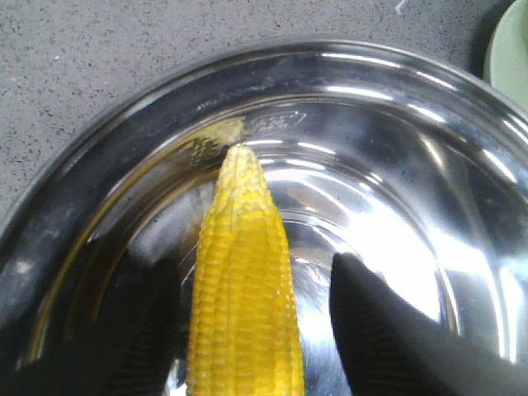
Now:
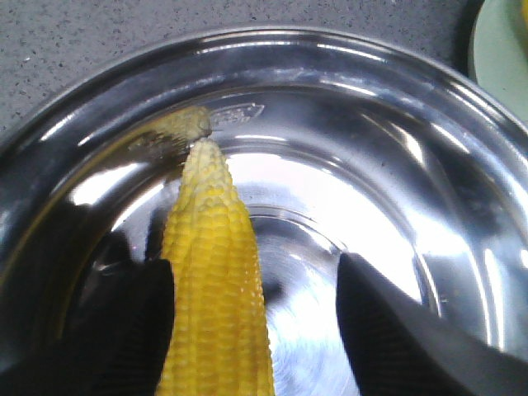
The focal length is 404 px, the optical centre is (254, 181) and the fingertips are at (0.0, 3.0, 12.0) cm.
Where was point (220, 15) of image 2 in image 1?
[246, 21]
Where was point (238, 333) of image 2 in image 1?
[274, 335]
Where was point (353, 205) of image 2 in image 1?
[378, 213]
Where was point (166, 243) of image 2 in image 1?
[204, 245]
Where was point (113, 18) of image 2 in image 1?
[142, 20]
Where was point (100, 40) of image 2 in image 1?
[129, 41]
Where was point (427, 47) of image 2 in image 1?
[447, 62]
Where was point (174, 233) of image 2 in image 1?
[212, 235]
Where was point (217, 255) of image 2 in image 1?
[255, 258]
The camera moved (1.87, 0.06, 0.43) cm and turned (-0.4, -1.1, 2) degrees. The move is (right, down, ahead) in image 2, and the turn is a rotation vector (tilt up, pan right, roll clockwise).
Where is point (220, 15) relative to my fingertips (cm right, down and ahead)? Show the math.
Match in image 1: (246, 21)
Lens distortion: small
Corrected for the turn = (246, 21) rotated by (0.4, 1.1, -2) degrees = (248, 18)
Disparity in x = 248 − 220 = 28 px
Pixels from centre = 248 − 254 = -6 px
Depth = (focal length × move right − pixels from centre × move ahead) / disparity = (404 × 1.87 − (-6) × 0.43) / 28 = (755.48 − (-2.58)) / 28 = 758.06 / 28 = 27.1 cm
Right of the camera = (x − centre x) × depth / focal length = (220 − 254) × 27.1 / 404 = -2.3 cm
Down from the camera = (y − centre y) × depth / focal length = (15 − 181) × 27.1 / 404 = -11.1 cm
Offset = (right, down, depth) − fingertips = (-2.3, -11.1, 27.1) − (0.0, 3.0, 12.0) = (-2.3, -14.1, 15.1) cm
Is that point where the fingertips would close? no
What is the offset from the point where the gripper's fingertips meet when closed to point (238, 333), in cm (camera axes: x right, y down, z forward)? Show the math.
Match in image 1: (274, 335)
Lens distortion: small
Corrected for the turn = (274, 335) rotated by (0.4, 1.1, -2) degrees = (287, 331)
Disparity in x = 287 − 238 = 49 px
Pixels from centre = 287 − 254 = 33 px
Depth = (focal length × move right − pixels from centre × move ahead) / disparity = (404 × 1.87 − 33 × 0.43) / 49 = (755.48 − 14.19) / 49 = 741.29 / 49 = 15.1 cm
Right of the camera = (x − centre x) × depth / focal length = (238 − 254) × 15.1 / 404 = -0.6 cm
Down from the camera = (y − centre y) × depth / focal length = (333 − 181) × 15.1 / 404 = 5.7 cm
Offset = (right, down, depth) − fingertips = (-0.6, 5.7, 15.1) − (0.0, 3.0, 12.0) = (-0.6, 2.7, 3.1) cm
Is that point where the fingertips would close? no
